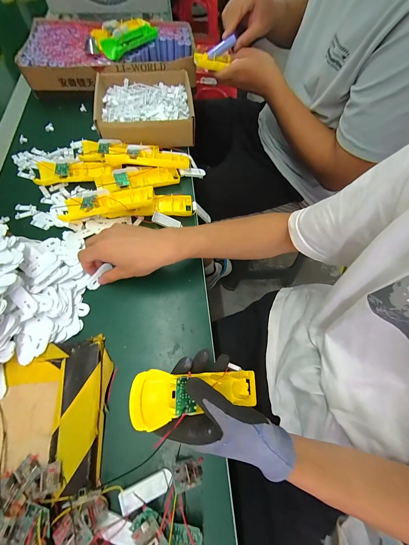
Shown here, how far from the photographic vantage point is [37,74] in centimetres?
51.6

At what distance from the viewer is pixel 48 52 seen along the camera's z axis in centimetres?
53.0

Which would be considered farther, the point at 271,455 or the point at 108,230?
the point at 108,230

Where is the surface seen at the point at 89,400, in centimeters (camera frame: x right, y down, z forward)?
(-14.6, 16.2, 29.3)

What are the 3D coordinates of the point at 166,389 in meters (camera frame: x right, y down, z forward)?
(-0.042, 0.128, 0.254)

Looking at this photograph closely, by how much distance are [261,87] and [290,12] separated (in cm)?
19.9

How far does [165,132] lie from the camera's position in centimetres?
49.6

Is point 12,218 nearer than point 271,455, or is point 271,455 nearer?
point 271,455

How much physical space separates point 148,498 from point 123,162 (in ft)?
1.700

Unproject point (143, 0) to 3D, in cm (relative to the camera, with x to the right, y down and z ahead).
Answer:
(-18.5, -82.1, 69.6)

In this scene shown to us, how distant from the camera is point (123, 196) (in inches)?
16.06

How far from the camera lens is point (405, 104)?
35.0 centimetres

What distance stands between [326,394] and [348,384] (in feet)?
0.134

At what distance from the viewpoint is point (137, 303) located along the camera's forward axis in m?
0.366

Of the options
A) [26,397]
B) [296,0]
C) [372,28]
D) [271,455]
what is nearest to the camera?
[271,455]

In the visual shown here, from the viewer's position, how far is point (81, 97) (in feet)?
1.881

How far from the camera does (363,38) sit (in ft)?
1.182

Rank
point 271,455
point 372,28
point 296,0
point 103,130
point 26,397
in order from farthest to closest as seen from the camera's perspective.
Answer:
point 296,0 > point 103,130 > point 372,28 > point 26,397 > point 271,455

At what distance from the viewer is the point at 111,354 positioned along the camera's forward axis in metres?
0.330

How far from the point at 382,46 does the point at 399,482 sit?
0.579m

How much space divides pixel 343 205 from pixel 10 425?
0.479 meters

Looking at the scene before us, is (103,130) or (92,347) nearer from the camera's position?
(92,347)

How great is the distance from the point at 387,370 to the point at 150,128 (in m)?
0.584
